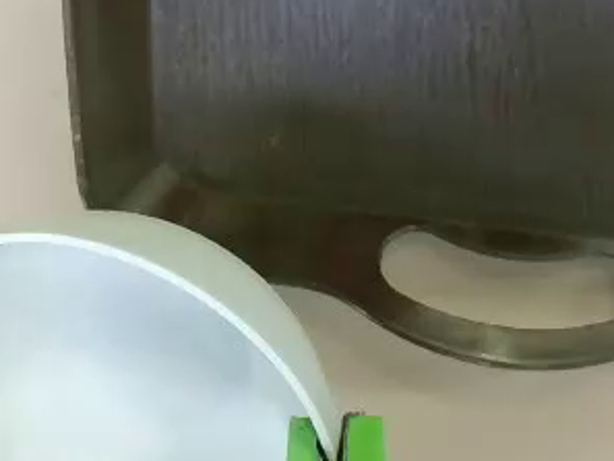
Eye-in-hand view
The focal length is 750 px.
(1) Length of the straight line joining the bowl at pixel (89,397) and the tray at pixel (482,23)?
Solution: 0.155 metres
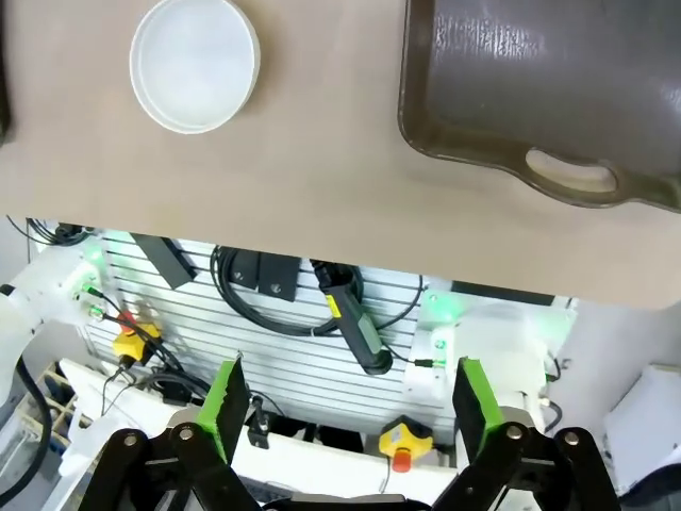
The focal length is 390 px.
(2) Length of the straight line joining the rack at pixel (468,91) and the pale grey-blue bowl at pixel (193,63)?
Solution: 0.229 metres
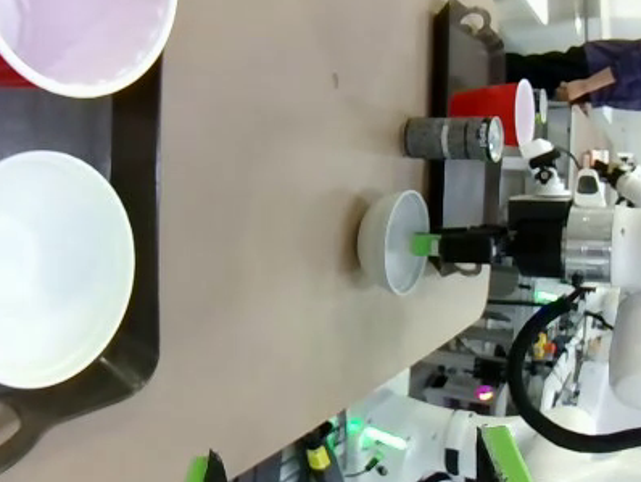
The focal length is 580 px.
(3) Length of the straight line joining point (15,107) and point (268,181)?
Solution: 0.237 metres
